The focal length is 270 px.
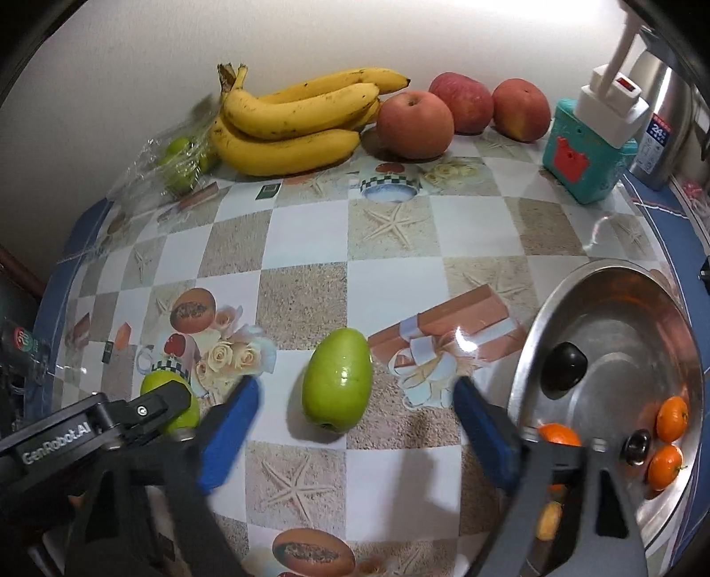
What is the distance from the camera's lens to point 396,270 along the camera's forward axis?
0.180 metres

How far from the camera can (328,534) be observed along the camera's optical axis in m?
0.119

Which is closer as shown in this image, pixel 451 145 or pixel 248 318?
pixel 248 318

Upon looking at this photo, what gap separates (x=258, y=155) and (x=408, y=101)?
0.150 meters

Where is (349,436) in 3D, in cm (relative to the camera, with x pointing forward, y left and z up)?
(14.4, 0.3, -7.6)

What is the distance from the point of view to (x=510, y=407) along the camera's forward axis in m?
0.108

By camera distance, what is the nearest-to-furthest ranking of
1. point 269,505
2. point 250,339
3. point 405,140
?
1. point 269,505
2. point 250,339
3. point 405,140

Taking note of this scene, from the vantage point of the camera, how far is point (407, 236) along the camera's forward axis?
0.190 m

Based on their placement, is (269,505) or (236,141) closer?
(269,505)

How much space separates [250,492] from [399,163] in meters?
0.291

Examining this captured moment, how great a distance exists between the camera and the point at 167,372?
141mm

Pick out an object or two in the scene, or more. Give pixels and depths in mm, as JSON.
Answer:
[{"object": "bananas", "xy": [292, 129], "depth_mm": 205}, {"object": "counter", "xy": [301, 302], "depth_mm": 182}, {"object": "bowl", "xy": [577, 284], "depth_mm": 124}]

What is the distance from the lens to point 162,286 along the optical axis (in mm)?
213

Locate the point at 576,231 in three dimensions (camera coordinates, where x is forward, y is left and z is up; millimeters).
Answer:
(172, -195, 64)

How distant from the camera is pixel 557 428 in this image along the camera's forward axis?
0.102 metres

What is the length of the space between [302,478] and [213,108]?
0.447 m

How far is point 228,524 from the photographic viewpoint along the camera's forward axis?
125 mm

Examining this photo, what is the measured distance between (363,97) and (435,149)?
0.081 metres
